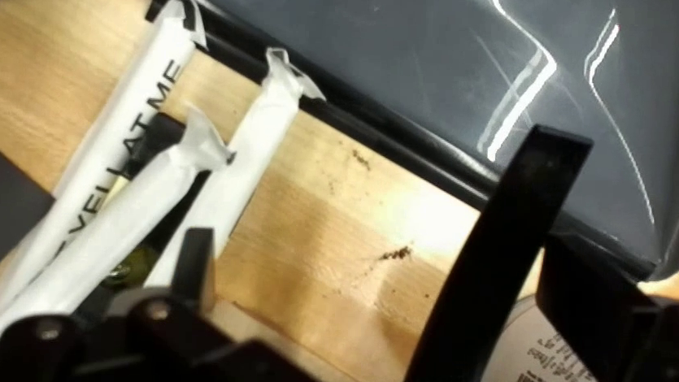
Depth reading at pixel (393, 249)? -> 23.8cm
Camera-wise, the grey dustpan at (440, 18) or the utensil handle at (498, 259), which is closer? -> the utensil handle
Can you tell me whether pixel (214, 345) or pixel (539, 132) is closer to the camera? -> pixel (214, 345)
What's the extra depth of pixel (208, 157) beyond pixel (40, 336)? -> 7.6cm
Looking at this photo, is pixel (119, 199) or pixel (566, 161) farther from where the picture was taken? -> pixel (119, 199)
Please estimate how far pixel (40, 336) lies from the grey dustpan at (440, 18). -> 17.6cm
